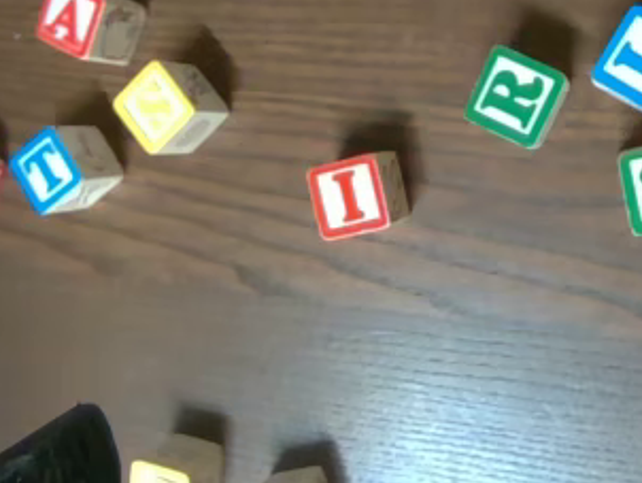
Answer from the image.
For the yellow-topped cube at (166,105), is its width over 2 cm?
yes
